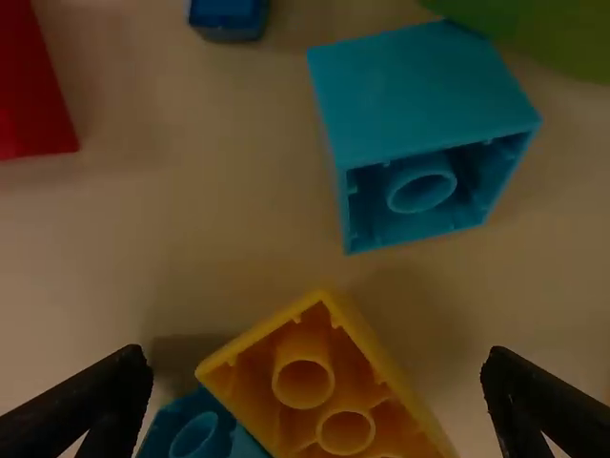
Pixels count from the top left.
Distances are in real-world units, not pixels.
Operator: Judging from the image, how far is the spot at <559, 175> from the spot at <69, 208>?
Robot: Approx. 12.1 cm.
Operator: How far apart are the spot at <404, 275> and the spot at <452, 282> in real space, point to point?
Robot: Approx. 1.3 cm.
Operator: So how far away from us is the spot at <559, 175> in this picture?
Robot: Approx. 9.2 cm.
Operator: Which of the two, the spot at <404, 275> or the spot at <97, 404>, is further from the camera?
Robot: The spot at <404, 275>.
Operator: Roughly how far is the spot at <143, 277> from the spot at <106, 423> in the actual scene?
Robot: Approx. 3.3 cm.
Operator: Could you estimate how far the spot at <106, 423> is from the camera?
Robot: Approx. 8.1 cm.
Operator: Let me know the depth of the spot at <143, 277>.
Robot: Approx. 9.5 cm.
